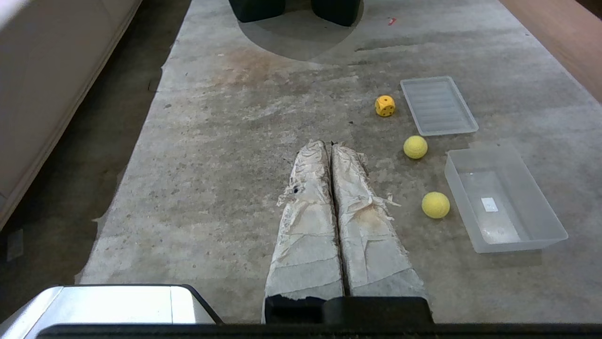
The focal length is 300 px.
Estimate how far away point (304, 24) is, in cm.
140.9
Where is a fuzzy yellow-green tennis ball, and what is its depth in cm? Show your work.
Pixel: (435, 201)
Opposite edges: (422, 205), (449, 205)
Span in the image = 449 - 422 = 27 px
Physical span ≈ 6.4 cm
Distance from the camera = focal length * physical span / span in the image = 300 * 6.4 / 27 = 71.1 cm
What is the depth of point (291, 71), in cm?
119.8
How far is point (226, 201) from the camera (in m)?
0.865
